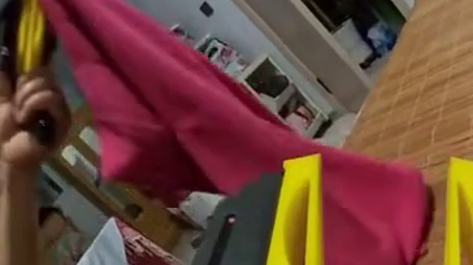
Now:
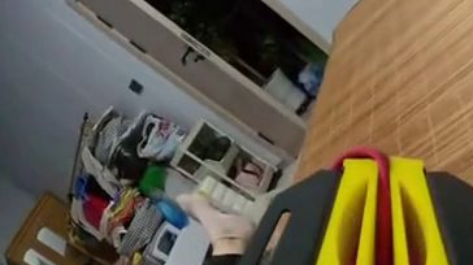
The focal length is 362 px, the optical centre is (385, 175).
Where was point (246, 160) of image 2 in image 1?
[300, 103]
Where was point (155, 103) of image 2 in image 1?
[222, 29]
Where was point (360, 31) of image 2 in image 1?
[445, 0]
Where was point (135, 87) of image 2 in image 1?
[206, 10]
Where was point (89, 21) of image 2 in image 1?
out of view
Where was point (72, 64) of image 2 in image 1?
out of view
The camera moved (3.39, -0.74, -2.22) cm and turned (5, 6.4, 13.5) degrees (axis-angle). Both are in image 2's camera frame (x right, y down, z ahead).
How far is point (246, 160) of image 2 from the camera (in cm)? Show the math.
Same point in image 1: (300, 103)
Lens distortion: too large to triangulate
Depth: about 319.8 cm
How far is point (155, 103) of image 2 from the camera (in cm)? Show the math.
Same point in image 1: (222, 29)
Lens distortion: too large to triangulate
Depth: about 293.6 cm
